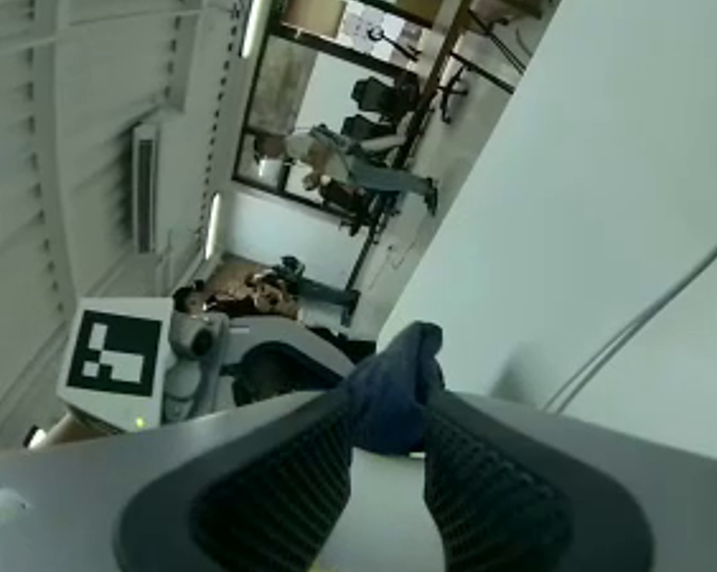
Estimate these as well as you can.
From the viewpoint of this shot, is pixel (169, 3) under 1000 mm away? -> no
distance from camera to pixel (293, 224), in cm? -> It's about 524.9 cm away.
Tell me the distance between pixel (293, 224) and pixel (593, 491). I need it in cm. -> approx 533.8 cm
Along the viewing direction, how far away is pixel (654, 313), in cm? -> The camera is 13.7 cm from pixel (654, 313).
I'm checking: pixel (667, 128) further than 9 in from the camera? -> no
